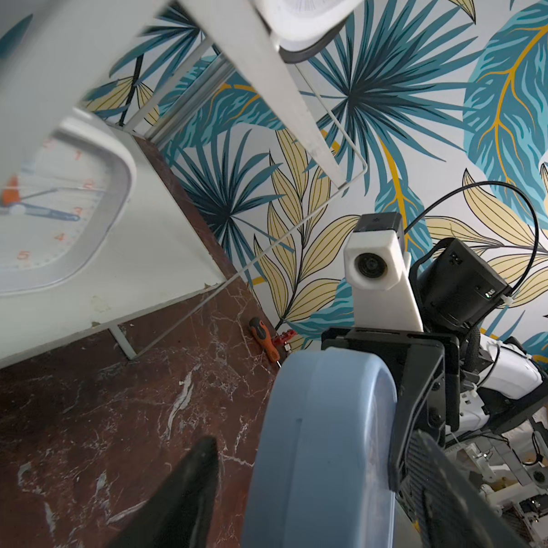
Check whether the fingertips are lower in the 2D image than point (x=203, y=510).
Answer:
No.
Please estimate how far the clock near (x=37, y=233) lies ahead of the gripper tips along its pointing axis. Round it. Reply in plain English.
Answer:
I'd say 8 cm.
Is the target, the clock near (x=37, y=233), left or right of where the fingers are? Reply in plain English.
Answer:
My answer: left.
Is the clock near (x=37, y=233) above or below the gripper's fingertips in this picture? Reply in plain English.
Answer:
The clock near (x=37, y=233) appears above the gripper's fingertips in the picture.
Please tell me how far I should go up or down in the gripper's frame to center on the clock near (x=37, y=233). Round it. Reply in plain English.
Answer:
Go 4 cm up.
